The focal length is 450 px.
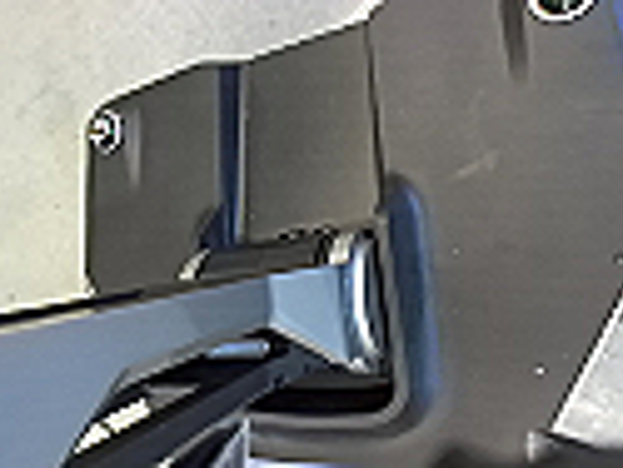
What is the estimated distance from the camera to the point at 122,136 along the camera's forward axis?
59.4 cm

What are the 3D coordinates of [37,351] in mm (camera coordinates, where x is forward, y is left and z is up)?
(154, 91, -39)

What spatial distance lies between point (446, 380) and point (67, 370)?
30.1cm

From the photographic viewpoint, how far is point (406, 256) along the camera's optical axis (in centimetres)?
38.8

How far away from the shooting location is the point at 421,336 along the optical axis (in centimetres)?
37.9

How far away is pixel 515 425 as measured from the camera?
0.350 m

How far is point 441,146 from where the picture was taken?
40.4 centimetres

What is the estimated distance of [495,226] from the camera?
1.236ft

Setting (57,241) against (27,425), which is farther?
(57,241)

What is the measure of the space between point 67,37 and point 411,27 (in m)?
0.886

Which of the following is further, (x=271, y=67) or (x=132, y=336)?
(x=271, y=67)

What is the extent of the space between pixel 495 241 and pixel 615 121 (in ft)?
0.431

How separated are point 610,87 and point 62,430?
42.3 cm

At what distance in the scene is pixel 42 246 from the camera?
106.2cm

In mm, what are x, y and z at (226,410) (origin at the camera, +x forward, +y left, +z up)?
(239, 44, -93)

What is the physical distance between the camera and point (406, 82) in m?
0.426

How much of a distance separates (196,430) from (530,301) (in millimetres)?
275

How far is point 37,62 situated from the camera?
1.050 meters

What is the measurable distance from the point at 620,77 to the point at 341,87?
26.7 centimetres

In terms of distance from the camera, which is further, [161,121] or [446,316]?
[161,121]

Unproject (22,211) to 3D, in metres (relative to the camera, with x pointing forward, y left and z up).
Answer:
(1.087, 0.680, 0.053)

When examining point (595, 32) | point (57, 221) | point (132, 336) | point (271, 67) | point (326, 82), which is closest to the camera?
point (132, 336)

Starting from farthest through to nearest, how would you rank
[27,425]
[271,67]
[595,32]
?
[271,67] > [595,32] > [27,425]
